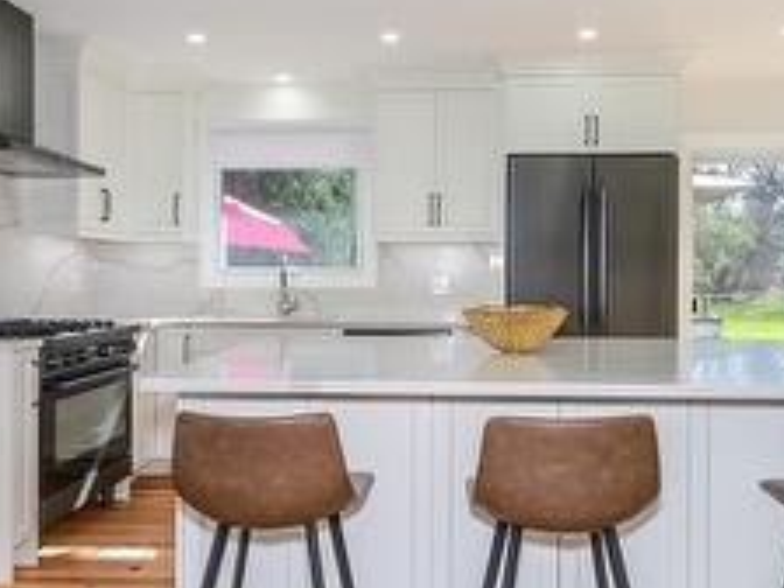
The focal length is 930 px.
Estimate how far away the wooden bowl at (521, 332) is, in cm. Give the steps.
Edge pixels: (462, 319), (567, 319)
Actual size ≈ 33.1 cm
Size in pixels = 567 - 462 = 105 px
Depth = focal length × actual size / size in pixels = 930 × 33.1 / 105 = 293.2 cm
